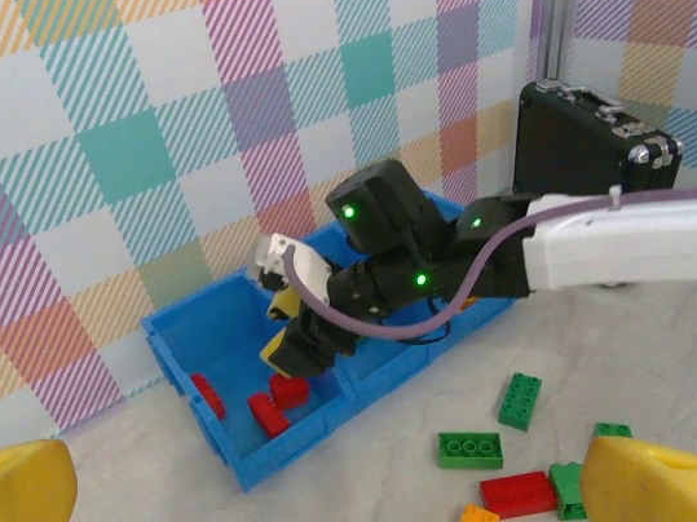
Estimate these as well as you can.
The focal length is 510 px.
Which horizontal direction in the frame leads the green brick seen at 468,451 to the blue plastic three-part bin seen at 214,332?
left
Is the green brick seen at 468,451 skinnier than 0.7 inches?
no
If the robot picked up the blue plastic three-part bin seen at 214,332, which way would it have to carry it in the image to reach the green brick seen at 468,451, down or up?
down
